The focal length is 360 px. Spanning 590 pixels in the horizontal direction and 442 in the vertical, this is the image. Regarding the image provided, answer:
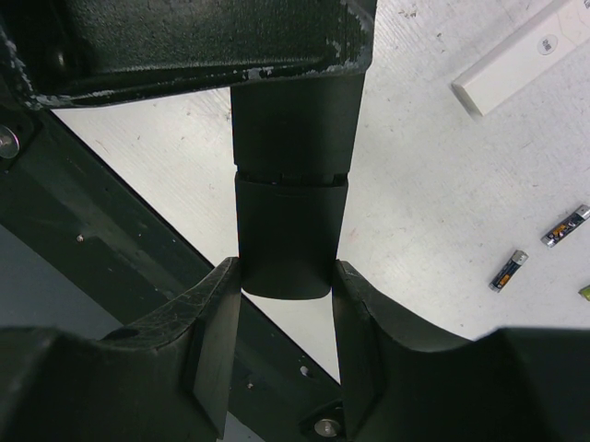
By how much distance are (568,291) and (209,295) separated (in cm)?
35.9

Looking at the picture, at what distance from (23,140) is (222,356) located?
33.1cm

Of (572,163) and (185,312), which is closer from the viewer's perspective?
(185,312)

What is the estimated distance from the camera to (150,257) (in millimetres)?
362

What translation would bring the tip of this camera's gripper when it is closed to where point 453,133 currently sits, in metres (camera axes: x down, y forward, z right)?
(-0.086, 0.134, 0.129)

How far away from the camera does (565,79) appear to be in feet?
0.852

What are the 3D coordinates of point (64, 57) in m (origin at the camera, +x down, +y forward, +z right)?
(-0.038, 0.083, -0.053)

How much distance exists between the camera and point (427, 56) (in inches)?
10.38

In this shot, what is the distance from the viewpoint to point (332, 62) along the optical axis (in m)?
0.089

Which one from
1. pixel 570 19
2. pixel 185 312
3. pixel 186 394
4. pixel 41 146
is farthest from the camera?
pixel 41 146

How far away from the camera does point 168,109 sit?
11.83 inches

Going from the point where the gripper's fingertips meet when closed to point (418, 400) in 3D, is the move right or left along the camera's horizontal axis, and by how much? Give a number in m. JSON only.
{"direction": "right", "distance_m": 0.022}

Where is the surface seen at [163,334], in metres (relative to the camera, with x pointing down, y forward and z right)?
(0.022, 0.070, -0.025)

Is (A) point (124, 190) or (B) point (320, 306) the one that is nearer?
(A) point (124, 190)

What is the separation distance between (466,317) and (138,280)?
0.330 meters

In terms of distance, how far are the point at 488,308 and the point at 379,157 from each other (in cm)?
18.5

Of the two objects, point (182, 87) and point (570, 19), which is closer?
point (182, 87)

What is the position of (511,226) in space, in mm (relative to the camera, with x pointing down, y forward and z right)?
(6, 309, 187)

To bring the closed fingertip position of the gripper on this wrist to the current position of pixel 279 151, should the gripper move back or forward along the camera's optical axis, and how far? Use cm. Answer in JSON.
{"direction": "back", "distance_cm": 3.7}

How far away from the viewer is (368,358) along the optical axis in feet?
0.235

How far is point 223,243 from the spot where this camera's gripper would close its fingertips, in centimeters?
20.8

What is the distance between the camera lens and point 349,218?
323 mm

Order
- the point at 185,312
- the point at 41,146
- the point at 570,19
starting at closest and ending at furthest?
1. the point at 185,312
2. the point at 570,19
3. the point at 41,146

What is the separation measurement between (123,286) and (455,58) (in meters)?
0.370

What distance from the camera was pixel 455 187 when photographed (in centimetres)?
30.0

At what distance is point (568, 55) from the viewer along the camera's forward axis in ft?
0.832

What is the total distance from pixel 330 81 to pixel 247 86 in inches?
0.92
